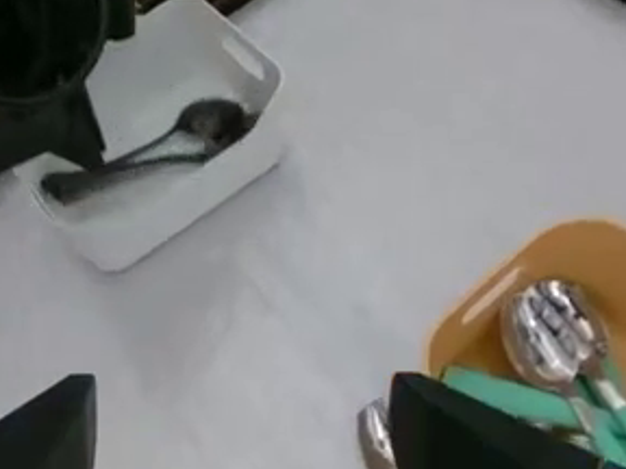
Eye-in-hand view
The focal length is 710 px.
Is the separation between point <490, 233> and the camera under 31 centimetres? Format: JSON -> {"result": false}
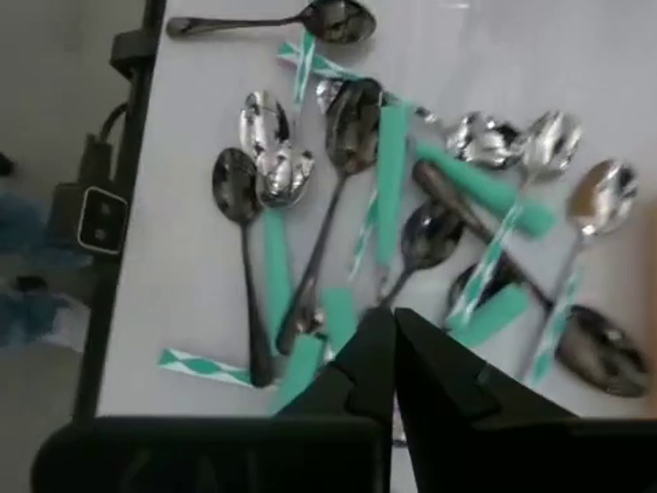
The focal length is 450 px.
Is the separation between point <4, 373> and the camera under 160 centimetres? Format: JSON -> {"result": true}
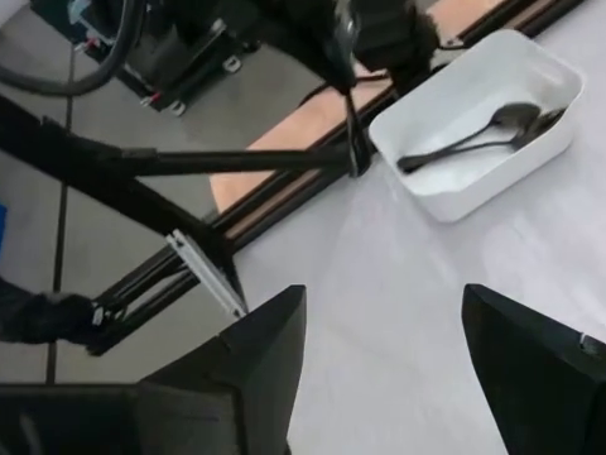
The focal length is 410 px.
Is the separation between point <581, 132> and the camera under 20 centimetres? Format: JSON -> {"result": false}
